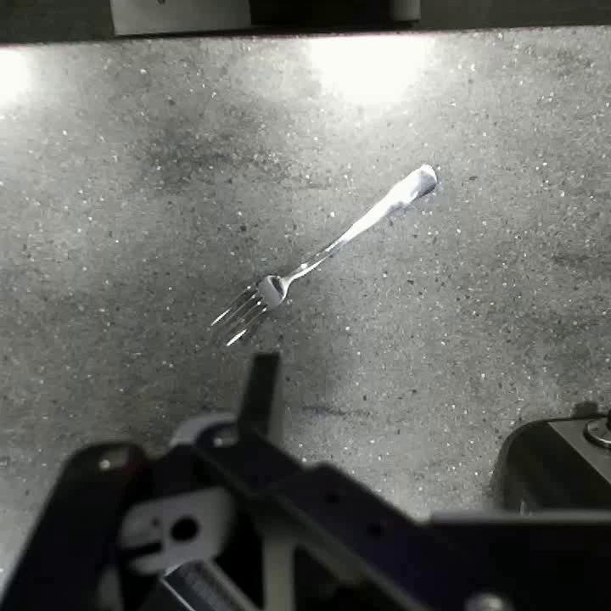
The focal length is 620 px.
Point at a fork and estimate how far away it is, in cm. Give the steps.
Position in the image: (263, 295)
Edges: (214, 335), (431, 168)
Size in pixels = sqrt((431 - 214)**2 + (335 - 168)**2) = 274 px
Actual size ~ 20.0 cm
Depth = focal length * actual size / size in pixels = 620 * 20.0 / 274 = 45.3 cm
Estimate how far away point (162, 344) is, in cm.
45.9
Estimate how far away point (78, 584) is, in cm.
8.1
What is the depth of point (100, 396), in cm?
46.3
